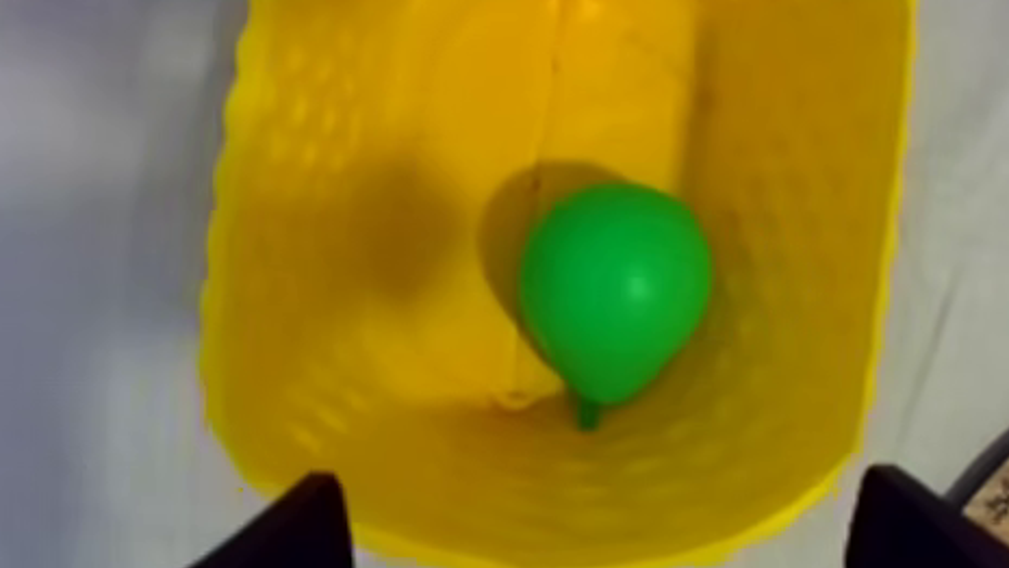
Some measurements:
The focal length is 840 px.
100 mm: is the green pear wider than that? No
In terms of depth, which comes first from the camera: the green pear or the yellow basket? The yellow basket
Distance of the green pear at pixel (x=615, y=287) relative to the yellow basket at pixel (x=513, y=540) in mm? 87 mm
